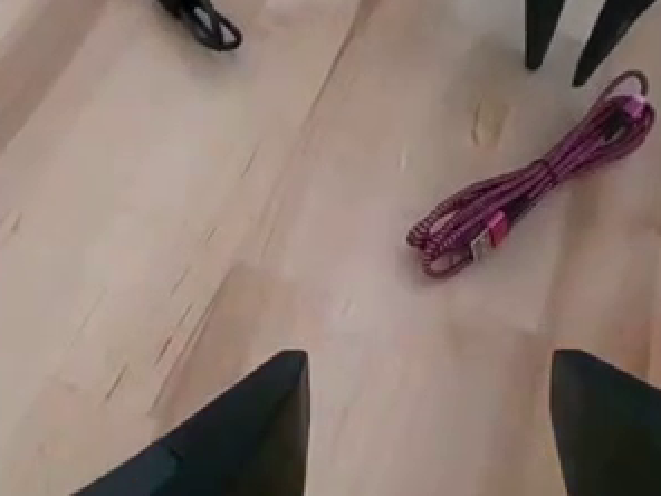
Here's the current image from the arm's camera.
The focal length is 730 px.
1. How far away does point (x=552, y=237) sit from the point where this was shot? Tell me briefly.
Looking through the camera, point (x=552, y=237) is about 33.9 centimetres away.
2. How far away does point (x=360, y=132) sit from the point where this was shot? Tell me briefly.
Looking through the camera, point (x=360, y=132) is about 35.3 centimetres away.
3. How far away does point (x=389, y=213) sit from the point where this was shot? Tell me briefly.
Looking through the camera, point (x=389, y=213) is about 33.2 centimetres away.
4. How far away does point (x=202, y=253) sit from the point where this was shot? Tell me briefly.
Looking through the camera, point (x=202, y=253) is about 30.7 centimetres away.
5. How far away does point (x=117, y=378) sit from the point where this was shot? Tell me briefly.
Looking through the camera, point (x=117, y=378) is about 27.6 centimetres away.
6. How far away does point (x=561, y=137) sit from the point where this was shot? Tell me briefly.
Looking through the camera, point (x=561, y=137) is about 37.2 centimetres away.
